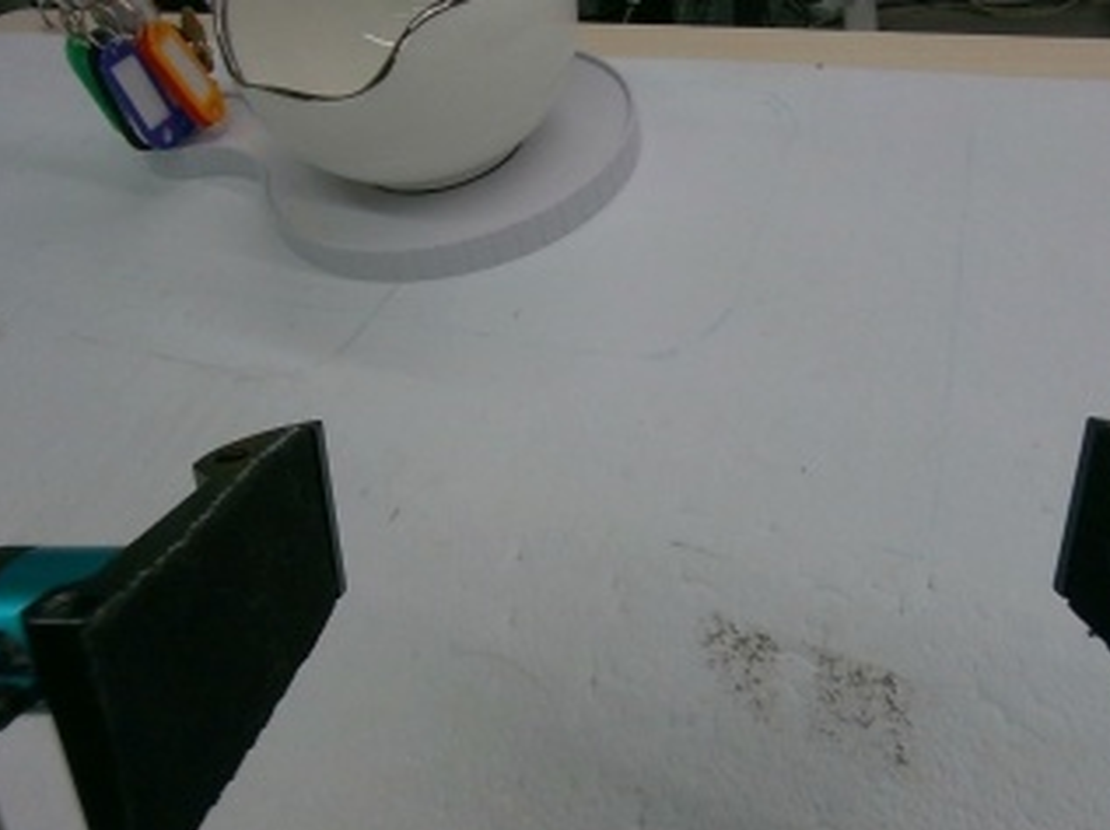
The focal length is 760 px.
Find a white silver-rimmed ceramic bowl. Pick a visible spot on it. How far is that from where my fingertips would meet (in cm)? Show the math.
Where the fingertips would meet: at (676, 463), depth: about 11.2 cm
White silver-rimmed ceramic bowl: at (400, 89), depth: about 24.9 cm
Forward = object depth - fingertip depth = 24.9 - 11.2 = 13.7 cm
Right of the fingertips: about -7.9 cm
Down from the fingertips: about -11.5 cm
Straight-line distance = sqrt(forward^2 + right^2 + down^2) = sqrt(13.7^2 + (-7.9)^2 + (-11.5)^2) = 19.6 cm
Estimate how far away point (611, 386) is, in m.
0.248
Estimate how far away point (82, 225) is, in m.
0.356
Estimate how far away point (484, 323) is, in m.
0.275
